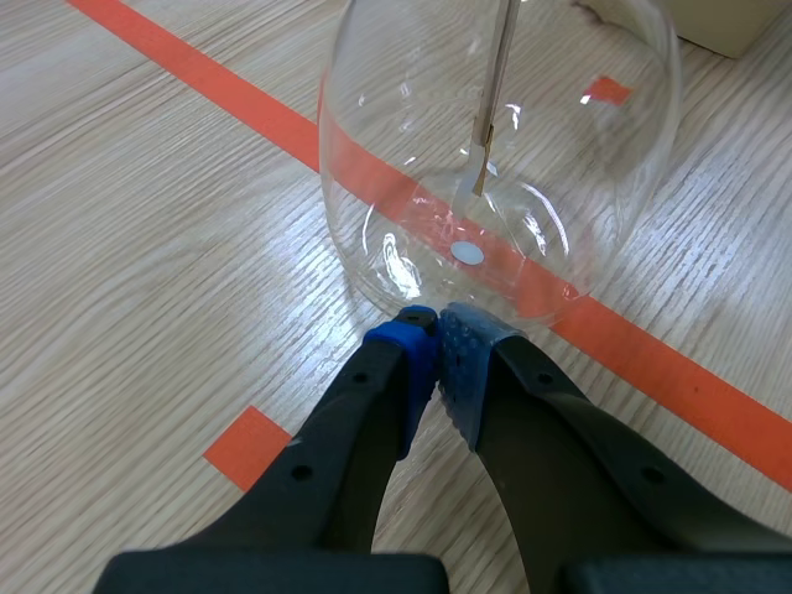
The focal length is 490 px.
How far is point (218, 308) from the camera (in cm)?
16.5
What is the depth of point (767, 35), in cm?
23.5
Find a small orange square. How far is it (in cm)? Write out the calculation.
Location: (243, 452)
Endpoints: (224, 473), (270, 420)
Apparent size = √((270 - 224)² + (473 - 420)²) = 70 px
Physical size ≈ 1.9 cm
Depth = focal length · physical size / apparent size = 490 · 1.9 / 70 = 13.3 cm
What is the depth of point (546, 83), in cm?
22.1
